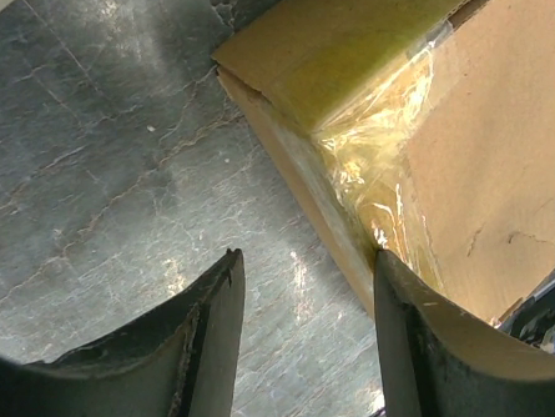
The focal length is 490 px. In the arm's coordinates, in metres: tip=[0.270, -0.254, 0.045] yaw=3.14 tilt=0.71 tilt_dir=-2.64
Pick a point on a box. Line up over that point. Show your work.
Box: at (399, 86)
Going straight down, the gripper lands at: (242, 208)
Gap right in the image ≈ 0.016 m
Gap up in the image ≈ 0.056 m
Image right, in the arm's axes = (cos(yaw), sin(yaw)) = (cos(3.14), sin(3.14)) = (-1.000, 0.002)
Image up, in the arm's axes = (-sin(yaw), cos(yaw)) = (-0.002, -1.000)
Move = gap right * image right + gap up * image up = 0.016 * (-1.000, 0.002) + 0.056 * (-0.002, -1.000) = (-0.016, -0.056) m
Target = tip + move = (0.270, -0.254) + (-0.016, -0.056) = (0.254, -0.310) m
Length of the move = sqrt((-0.016)^2 + (-0.056)^2) = 0.058 m
Lined up before moving (within 0.02 m)? 0.058 >= 0.02, so no
